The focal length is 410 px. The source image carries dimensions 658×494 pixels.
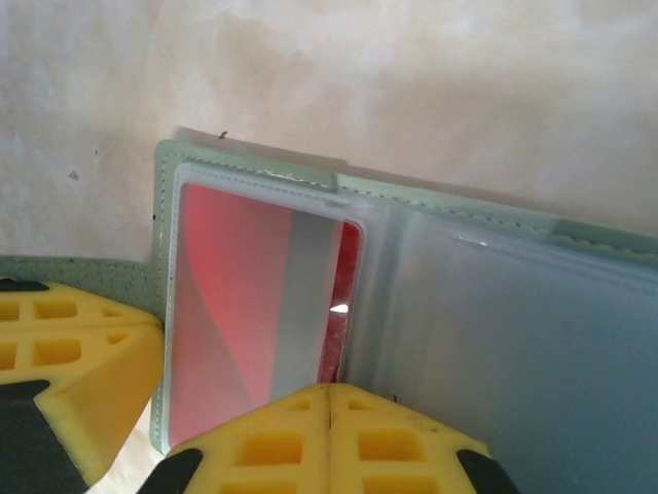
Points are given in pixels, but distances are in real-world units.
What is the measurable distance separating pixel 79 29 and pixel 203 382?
124mm

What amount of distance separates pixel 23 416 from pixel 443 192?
99 mm

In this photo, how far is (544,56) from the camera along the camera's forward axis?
0.068m

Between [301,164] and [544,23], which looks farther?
[301,164]

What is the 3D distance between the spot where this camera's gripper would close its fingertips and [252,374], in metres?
0.025

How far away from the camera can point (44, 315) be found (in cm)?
11.5

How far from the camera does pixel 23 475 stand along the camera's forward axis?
9.0 centimetres

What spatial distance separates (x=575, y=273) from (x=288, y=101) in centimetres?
7.0

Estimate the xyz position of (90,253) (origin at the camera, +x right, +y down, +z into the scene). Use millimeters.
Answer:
(-89, 1, 150)

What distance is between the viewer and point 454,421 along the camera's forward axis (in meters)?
0.078

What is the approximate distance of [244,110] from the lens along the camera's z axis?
0.338 ft

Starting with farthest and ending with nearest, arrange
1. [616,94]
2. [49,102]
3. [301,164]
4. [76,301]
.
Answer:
[49,102], [76,301], [301,164], [616,94]

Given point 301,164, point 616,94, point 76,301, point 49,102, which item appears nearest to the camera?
point 616,94

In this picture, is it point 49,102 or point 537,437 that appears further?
point 49,102

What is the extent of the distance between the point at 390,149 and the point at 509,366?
0.048m

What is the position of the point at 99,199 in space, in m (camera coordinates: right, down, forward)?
(-0.081, -0.018, 0.142)

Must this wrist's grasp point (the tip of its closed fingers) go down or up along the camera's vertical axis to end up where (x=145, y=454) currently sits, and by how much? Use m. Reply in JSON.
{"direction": "down", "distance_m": 0.040}

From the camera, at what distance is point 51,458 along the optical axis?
0.093m

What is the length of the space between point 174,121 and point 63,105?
0.062m

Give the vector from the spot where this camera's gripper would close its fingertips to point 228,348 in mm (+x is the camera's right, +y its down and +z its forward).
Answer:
(-28, -9, 16)

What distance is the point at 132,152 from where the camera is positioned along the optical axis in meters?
0.129

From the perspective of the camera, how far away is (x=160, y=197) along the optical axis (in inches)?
4.86

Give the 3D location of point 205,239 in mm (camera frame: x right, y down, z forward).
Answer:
(-33, -3, 109)

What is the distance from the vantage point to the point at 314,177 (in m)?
0.092

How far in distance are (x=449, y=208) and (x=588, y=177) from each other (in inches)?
0.91

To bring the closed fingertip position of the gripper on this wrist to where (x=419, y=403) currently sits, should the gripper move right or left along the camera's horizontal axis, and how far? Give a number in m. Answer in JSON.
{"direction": "right", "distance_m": 0.018}

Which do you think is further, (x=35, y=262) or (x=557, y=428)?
(x=35, y=262)
